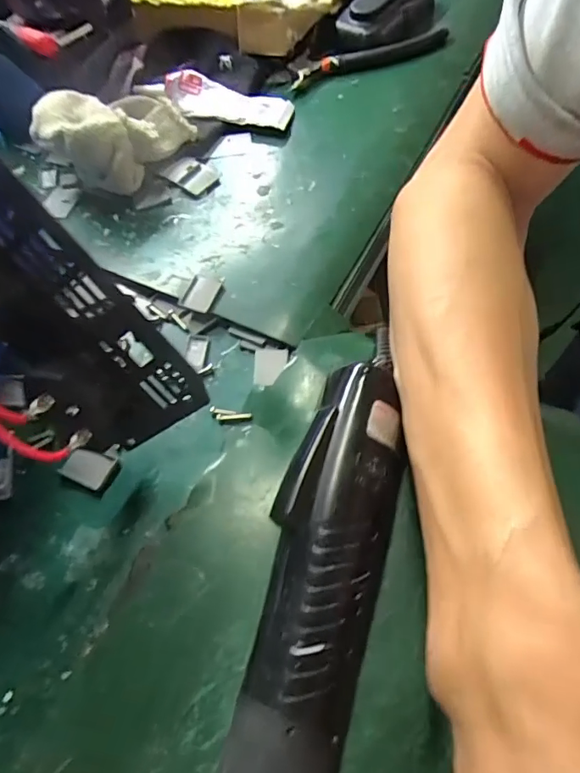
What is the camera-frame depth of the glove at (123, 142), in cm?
32.0
